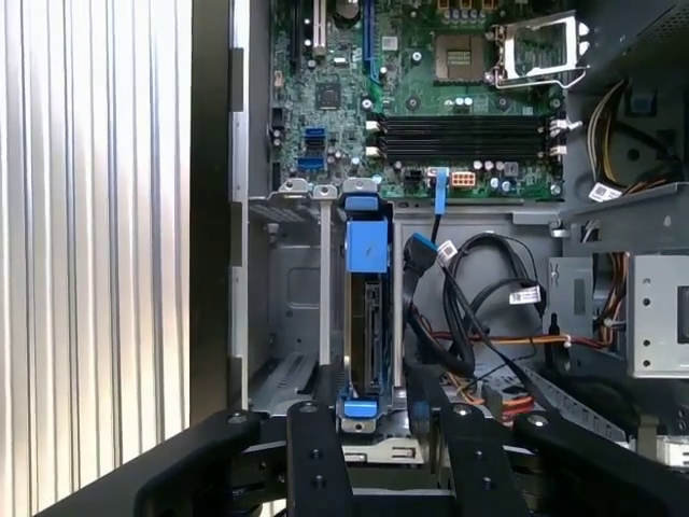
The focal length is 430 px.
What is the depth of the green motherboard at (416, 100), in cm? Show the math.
Physical size ≈ 24.4 cm
Edge pixels: (272, 100), (561, 100)
Size in the image = 561 - 272 = 289 px
Distance from the camera = focal length * physical size / size in the image = 430 * 24.4 / 289 = 36.3 cm
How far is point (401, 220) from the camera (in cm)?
37.4
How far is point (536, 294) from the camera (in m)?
0.342
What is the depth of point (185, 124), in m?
0.386
